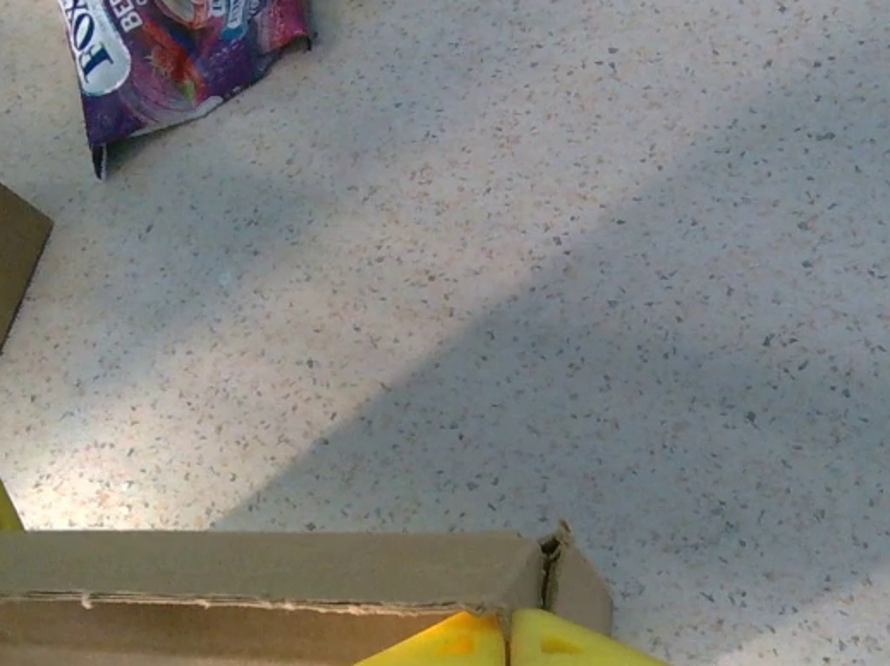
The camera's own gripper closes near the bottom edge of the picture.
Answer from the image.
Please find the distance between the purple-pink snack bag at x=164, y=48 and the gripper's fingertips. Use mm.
392
